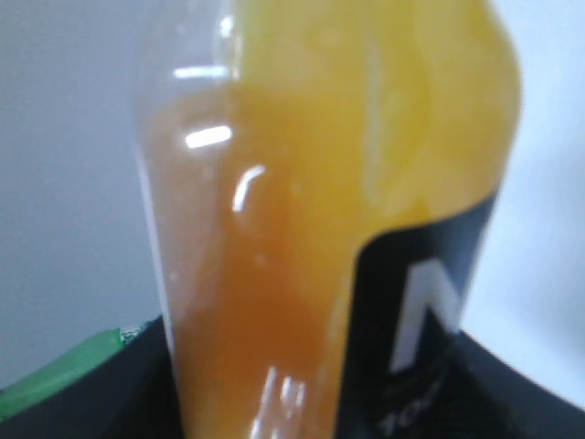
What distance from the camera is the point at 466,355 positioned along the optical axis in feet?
0.281

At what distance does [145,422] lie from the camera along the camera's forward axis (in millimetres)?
76

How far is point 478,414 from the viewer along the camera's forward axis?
70 mm

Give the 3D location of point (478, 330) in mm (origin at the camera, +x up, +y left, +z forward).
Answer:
(-52, -77, 190)

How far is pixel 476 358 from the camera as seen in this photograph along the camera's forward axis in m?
0.084

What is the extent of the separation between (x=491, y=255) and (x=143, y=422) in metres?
0.145

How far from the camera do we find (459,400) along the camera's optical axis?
7.8 cm

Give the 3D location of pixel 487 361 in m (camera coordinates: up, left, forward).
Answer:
(-0.029, -0.036, 0.084)

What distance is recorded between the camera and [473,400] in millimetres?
72

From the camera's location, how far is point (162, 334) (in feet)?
0.307

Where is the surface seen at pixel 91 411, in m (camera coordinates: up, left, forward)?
(-0.031, 0.030, 0.068)

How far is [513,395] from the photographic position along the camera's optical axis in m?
0.073

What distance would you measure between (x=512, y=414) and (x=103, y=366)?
69 mm

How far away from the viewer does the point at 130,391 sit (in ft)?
0.242
